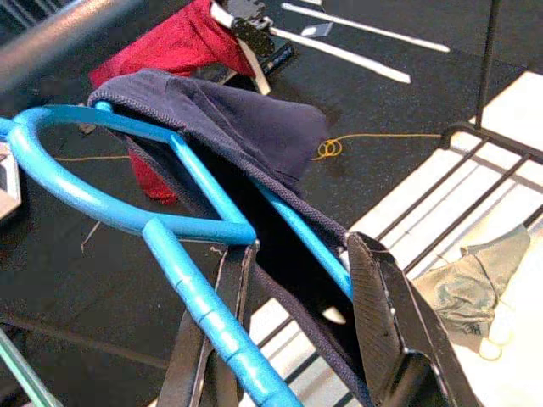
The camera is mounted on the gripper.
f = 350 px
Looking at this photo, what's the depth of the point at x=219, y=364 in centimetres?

6.5cm.

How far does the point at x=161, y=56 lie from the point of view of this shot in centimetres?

106.7cm.

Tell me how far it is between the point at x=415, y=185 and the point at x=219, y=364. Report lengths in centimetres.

105.8cm.

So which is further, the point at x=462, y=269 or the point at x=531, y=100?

The point at x=531, y=100.

